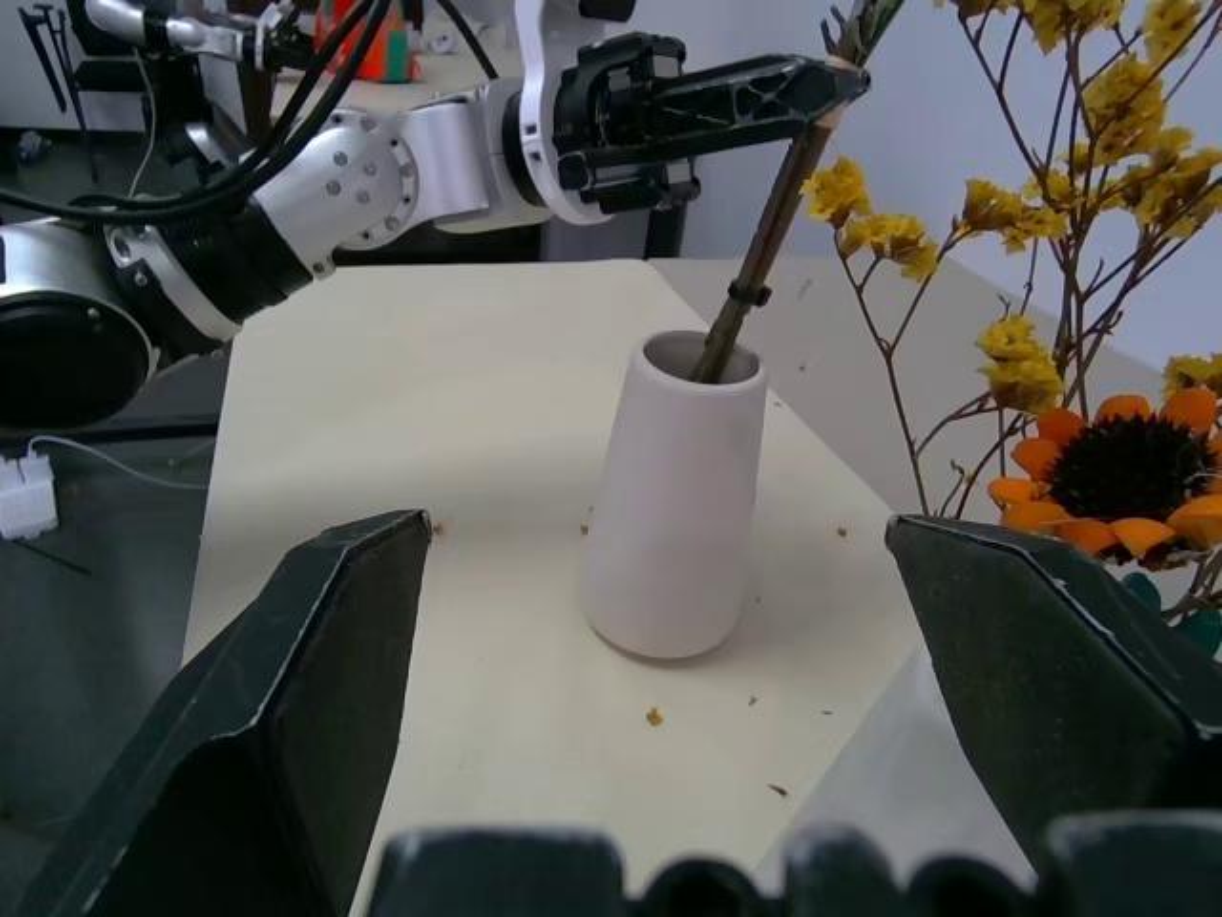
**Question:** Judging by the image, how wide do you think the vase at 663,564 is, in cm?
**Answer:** It's about 6.6 cm across.

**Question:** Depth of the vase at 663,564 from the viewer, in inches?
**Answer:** Around 12.6 in.

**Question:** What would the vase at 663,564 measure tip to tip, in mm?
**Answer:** 146 mm.

